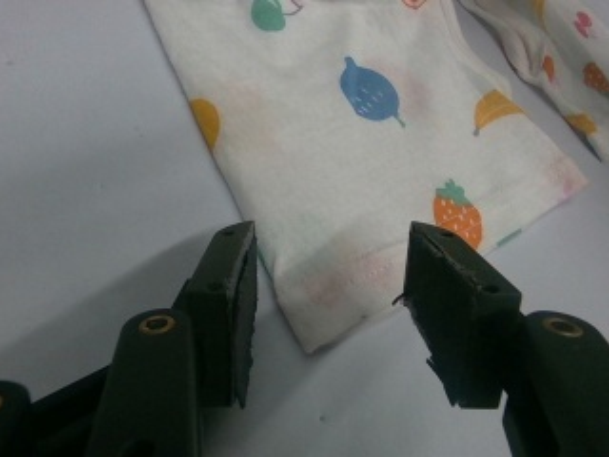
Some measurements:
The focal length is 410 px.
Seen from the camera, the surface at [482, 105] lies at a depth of 188 millimeters.
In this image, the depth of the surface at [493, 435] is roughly 123 millimeters.
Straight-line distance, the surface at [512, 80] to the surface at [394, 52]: 81 millimeters.
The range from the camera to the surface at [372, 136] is 153 millimeters.
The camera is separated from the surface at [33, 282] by 91 millimeters.
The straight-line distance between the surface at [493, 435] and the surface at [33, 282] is 131 millimeters.
